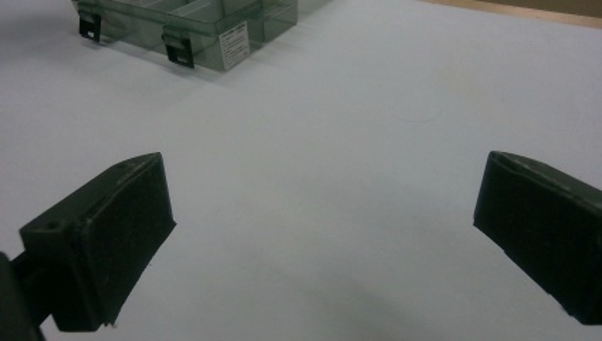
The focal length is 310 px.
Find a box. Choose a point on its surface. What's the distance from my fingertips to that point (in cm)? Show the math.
Where the fingertips would meet: pixel (324, 188), depth ≈ 11.2 cm
Box: pixel (183, 22), depth ≈ 23.9 cm
Forward = object depth - fingertip depth = 23.9 - 11.2 = 12.7 cm
Right of the fingertips ≈ -9.9 cm
Down from the fingertips ≈ -12.2 cm
Distance = √(forward² + right² + down²) = √(12.7² + (-9.9)² + (-12.2)²) = 20.2 cm
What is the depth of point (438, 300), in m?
0.131
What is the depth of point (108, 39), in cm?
31.7
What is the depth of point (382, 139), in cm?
20.3
